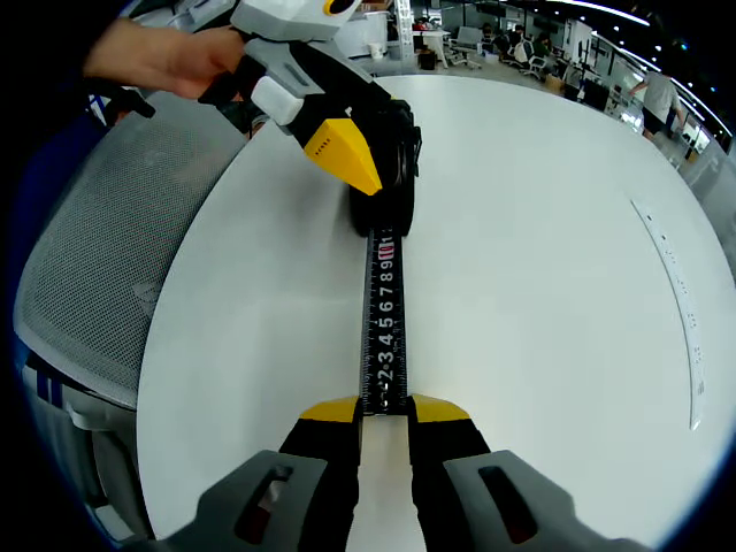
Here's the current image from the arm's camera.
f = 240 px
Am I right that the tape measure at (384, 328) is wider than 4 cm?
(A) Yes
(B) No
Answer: B
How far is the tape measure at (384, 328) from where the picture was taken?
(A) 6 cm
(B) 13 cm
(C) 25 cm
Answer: B
